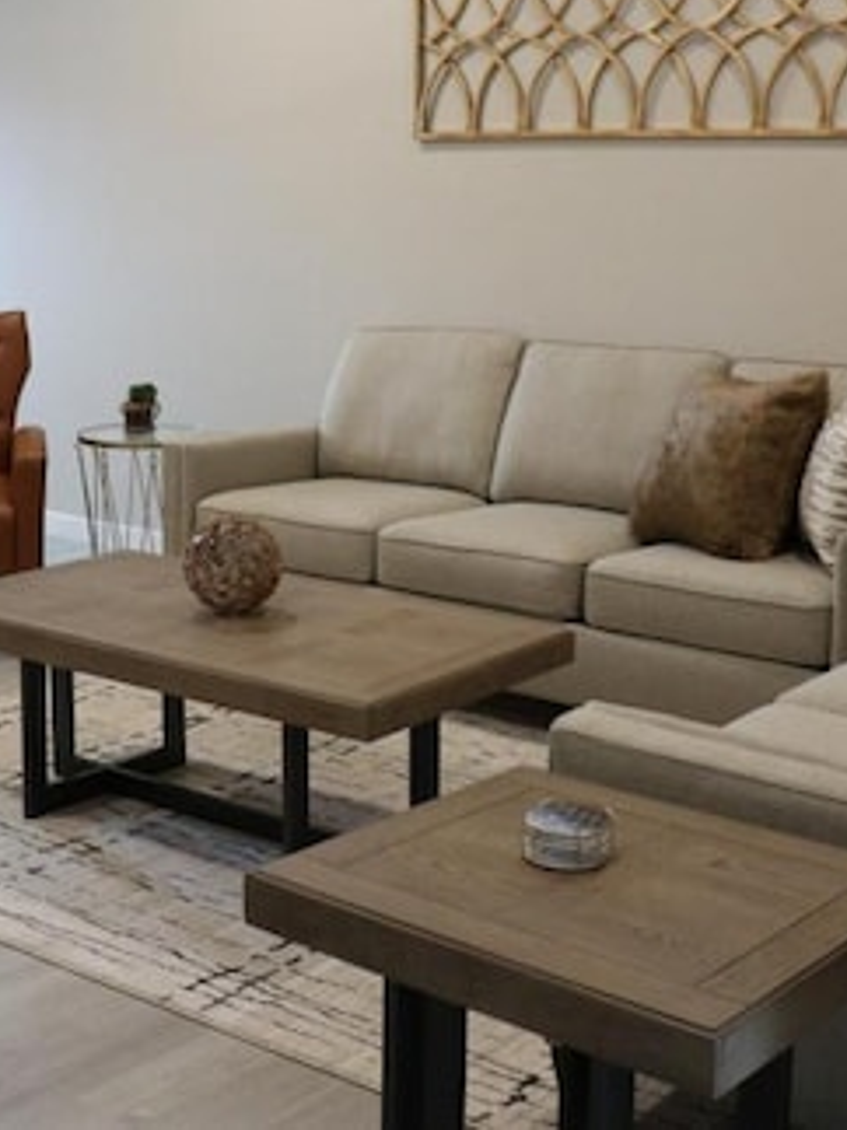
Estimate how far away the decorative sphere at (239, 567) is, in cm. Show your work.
Endpoints: (233, 516), (233, 618)
True span ~ 20.7 cm
Span in pixels = 618 - 516 = 102 px
Focal length ~ 1890 px
Depth = focal length * true span / span in pixels = 1890 * 20.7 / 102 = 383.6 cm
